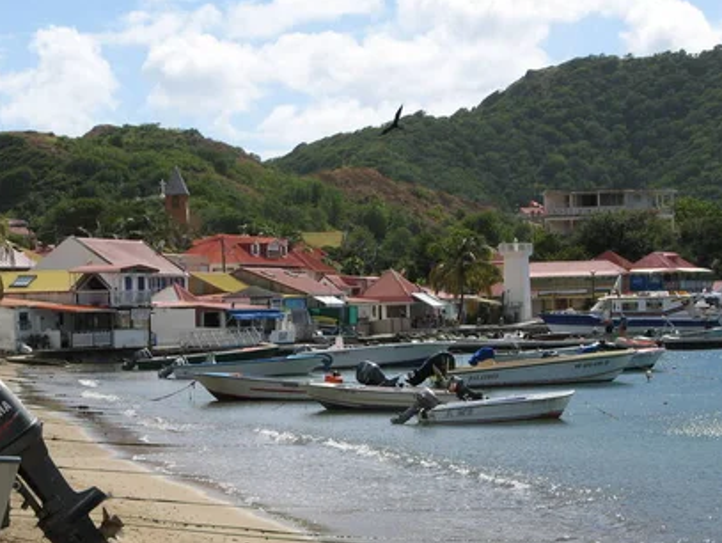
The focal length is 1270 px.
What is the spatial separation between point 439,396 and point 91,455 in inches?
481

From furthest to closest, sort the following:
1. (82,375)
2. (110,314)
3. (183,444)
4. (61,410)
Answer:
1. (110,314)
2. (82,375)
3. (61,410)
4. (183,444)

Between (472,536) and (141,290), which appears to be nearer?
(472,536)

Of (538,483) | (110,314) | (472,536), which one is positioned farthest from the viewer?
(110,314)

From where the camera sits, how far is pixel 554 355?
179ft

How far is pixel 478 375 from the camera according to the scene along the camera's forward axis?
4522cm

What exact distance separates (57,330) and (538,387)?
1321 inches

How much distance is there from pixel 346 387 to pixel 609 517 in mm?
18867

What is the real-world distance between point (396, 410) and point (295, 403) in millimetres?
5942

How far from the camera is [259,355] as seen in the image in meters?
58.0

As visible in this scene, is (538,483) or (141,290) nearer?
(538,483)

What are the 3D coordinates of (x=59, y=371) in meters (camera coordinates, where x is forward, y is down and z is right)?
(60.58, 4.85, -14.57)

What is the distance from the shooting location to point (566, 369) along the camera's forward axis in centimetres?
5010

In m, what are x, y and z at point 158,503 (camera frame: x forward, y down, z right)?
(19.45, 3.58, -3.13)

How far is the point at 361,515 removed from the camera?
19.4 metres

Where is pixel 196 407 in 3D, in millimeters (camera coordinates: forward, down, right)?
(42587, 4591, -5577)

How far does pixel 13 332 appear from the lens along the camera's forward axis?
6894cm

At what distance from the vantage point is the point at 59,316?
73.0 m

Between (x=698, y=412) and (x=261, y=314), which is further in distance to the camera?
(x=261, y=314)

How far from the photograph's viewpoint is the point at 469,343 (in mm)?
77625

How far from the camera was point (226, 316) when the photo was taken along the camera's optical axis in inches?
3102

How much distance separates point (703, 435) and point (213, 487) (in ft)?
50.1

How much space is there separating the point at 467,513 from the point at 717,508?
4136 millimetres
